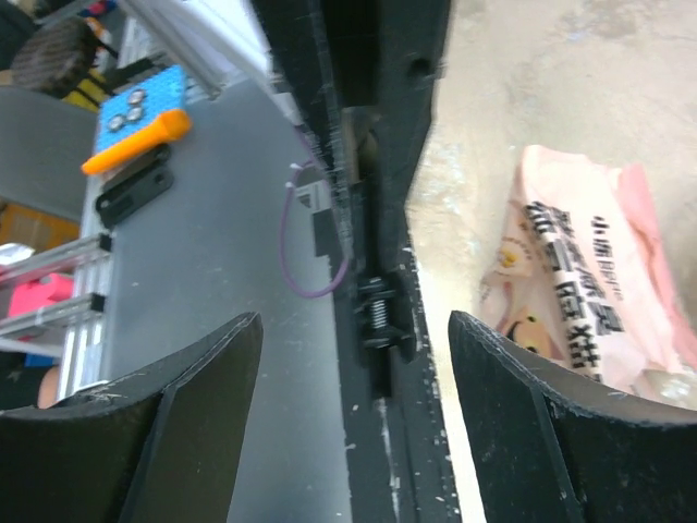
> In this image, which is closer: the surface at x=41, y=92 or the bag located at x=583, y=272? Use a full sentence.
Between the surface at x=41, y=92 and the bag located at x=583, y=272, the one that comes first in depth is the bag located at x=583, y=272.
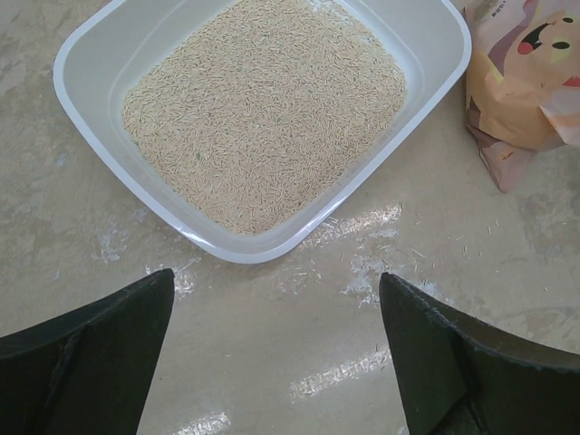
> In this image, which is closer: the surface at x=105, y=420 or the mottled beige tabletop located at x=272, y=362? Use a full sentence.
Between the surface at x=105, y=420 and the mottled beige tabletop located at x=272, y=362, the one that comes first in depth is the surface at x=105, y=420.
